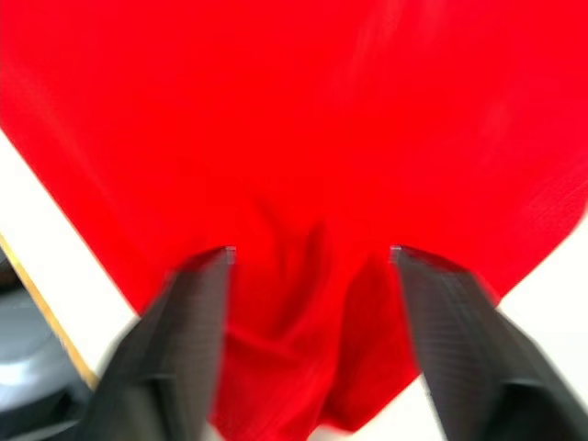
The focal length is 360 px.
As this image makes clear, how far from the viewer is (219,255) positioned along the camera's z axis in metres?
0.093

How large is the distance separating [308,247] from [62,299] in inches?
4.22

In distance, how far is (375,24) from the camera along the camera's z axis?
0.143m

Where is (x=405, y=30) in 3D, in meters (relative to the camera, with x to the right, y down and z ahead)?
(0.045, -0.075, 0.143)

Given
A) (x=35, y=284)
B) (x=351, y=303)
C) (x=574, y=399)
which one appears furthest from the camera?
(x=35, y=284)

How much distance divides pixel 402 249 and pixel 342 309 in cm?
2.7

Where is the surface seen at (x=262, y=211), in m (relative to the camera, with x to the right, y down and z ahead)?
(-0.011, -0.002, 0.121)

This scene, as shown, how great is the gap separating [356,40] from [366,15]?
0.012 meters

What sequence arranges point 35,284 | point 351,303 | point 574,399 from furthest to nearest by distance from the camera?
point 35,284
point 351,303
point 574,399

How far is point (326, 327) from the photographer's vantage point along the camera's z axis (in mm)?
104

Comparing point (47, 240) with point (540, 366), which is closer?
point (540, 366)

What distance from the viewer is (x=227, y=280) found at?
94mm

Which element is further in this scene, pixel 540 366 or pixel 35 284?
pixel 35 284

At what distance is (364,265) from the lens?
11.0 cm

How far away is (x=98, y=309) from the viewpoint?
14.2cm

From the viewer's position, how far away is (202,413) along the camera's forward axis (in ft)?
0.242

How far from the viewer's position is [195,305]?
2.85 inches

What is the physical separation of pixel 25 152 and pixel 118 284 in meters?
0.079

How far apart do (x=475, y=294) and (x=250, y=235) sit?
0.233ft

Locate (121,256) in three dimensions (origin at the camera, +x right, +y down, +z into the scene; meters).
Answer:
(-0.070, 0.016, 0.145)

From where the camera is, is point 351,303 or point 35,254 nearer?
point 351,303

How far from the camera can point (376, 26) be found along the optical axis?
14.2 cm

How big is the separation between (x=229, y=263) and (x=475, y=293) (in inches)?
2.31
